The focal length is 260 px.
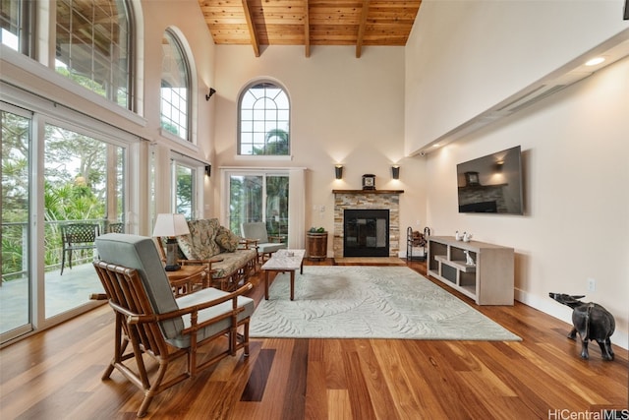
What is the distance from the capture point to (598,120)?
2.44m

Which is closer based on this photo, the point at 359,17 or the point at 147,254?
the point at 147,254

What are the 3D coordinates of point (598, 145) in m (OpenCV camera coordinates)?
(2.67, -0.61, 2.44)

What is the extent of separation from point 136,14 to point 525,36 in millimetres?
4865

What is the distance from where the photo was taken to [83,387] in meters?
1.70

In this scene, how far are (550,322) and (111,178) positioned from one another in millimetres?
5271

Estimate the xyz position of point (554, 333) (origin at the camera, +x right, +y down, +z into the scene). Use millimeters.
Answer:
(2270, 1170, 2447)

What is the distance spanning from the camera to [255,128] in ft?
21.5

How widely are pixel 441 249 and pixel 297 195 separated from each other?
3281 mm

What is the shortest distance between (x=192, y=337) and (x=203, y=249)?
7.50ft

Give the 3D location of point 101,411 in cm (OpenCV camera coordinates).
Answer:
(-123, 117, 150)

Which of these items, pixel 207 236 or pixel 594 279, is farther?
pixel 207 236

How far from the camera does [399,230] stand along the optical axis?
6352 mm

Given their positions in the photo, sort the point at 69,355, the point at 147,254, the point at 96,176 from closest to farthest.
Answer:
1. the point at 147,254
2. the point at 69,355
3. the point at 96,176

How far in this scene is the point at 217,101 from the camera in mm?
6430

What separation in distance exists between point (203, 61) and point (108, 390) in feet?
20.1

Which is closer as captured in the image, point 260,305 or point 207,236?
point 260,305

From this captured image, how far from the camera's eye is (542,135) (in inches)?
119

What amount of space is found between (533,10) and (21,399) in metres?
5.16

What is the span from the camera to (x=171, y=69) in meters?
4.75

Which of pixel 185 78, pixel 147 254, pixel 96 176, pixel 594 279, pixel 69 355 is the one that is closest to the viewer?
pixel 147 254

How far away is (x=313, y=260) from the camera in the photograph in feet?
19.4

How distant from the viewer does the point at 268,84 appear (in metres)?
6.54
